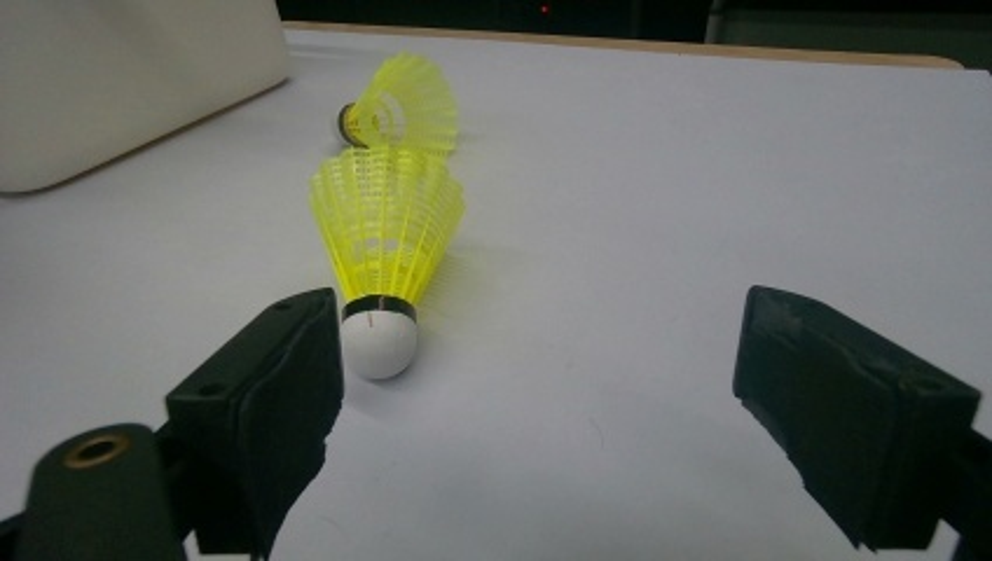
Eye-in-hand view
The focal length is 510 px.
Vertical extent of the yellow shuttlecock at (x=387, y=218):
5.6cm
